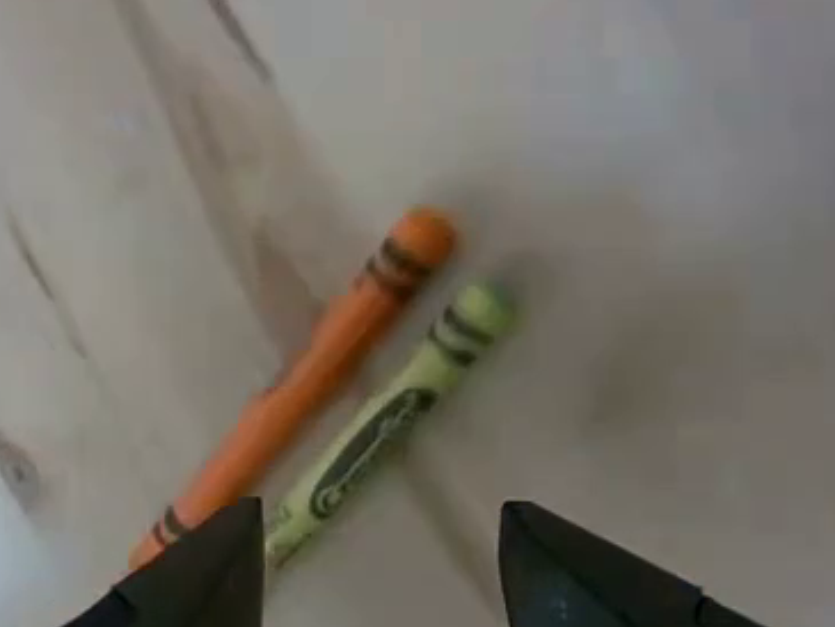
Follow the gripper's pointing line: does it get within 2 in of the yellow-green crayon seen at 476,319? yes
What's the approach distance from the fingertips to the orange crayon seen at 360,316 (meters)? Something like 0.018 m.
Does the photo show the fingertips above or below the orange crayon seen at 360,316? In the photo, the fingertips are below the orange crayon seen at 360,316.
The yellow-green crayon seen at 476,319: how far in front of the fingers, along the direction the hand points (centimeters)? The yellow-green crayon seen at 476,319 is 1.3 cm ahead.
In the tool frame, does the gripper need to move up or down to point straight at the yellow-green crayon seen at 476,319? Shift up.
